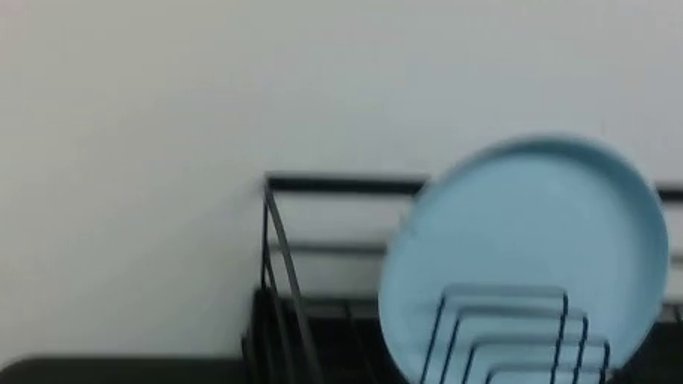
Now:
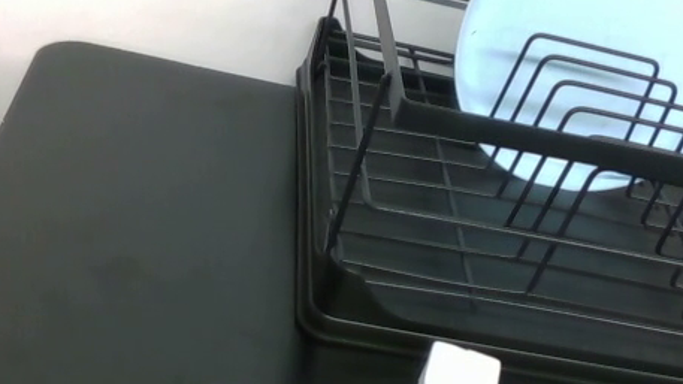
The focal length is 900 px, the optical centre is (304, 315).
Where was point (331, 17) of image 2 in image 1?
[262, 289]
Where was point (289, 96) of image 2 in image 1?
[238, 371]
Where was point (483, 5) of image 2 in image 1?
[396, 272]
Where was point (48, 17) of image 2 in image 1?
[1, 339]
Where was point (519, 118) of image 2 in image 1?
[453, 360]
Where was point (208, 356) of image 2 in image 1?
out of view
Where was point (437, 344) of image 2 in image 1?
out of view
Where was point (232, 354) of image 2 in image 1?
out of view
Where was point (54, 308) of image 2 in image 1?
out of view
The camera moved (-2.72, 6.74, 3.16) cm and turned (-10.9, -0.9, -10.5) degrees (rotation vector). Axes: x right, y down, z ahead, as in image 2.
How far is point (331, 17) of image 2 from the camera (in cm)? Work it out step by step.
Match in image 1: (262, 289)
Lens distortion: small
Corrected for the turn = (262, 289) rotated by (10.9, 0.9, 10.5) degrees = (297, 109)
Parallax in y = 109 - 17 = 92 px
Pixels from centre = 109 - 315 = -206 px
Depth = (focal length * move down - pixels from centre * move ahead) / parallax = (900 * 6.74 - (-206) * 3.16) / 92 = (6066 - (-650.96)) / 92 = 6716.96 / 92 = 73.0 cm
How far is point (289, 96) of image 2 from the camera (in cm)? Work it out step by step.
Match in image 1: (238, 371)
Lens distortion: small
Corrected for the turn = (238, 371) rotated by (10.9, 0.9, 10.5) degrees = (258, 188)
Parallax in y = 188 - 96 = 92 px
Pixels from centre = 188 - 315 = -127 px
Depth = (focal length * move down - pixels from centre * move ahead) / parallax = (900 * 6.74 - (-127) * 3.16) / 92 = (6066 - (-401.32)) / 92 = 6467.32 / 92 = 70.3 cm
